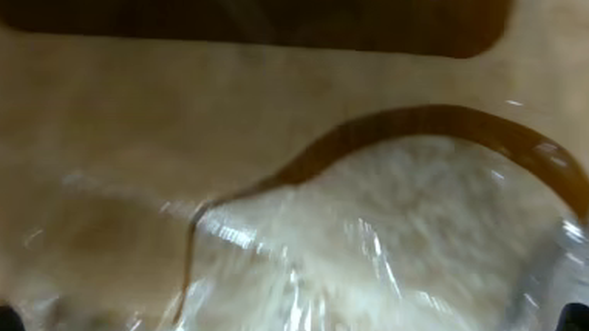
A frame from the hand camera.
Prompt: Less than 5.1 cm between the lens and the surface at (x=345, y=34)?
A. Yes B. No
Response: B.

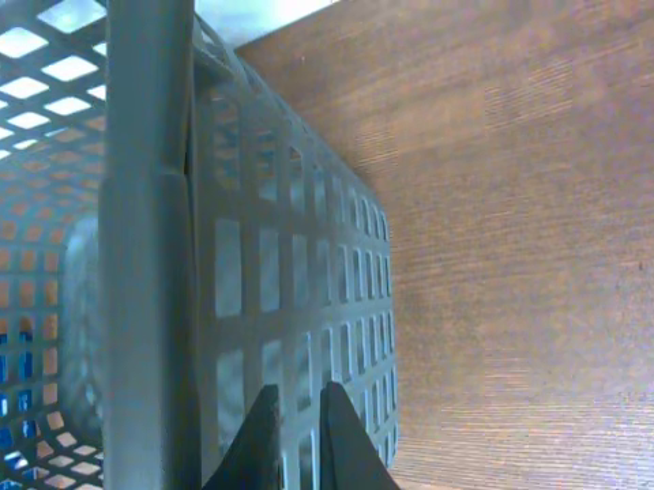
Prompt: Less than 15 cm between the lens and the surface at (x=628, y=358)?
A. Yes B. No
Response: B.

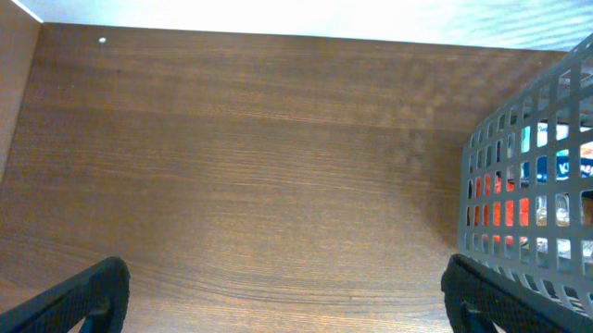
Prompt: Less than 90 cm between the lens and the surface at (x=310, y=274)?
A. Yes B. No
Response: A.

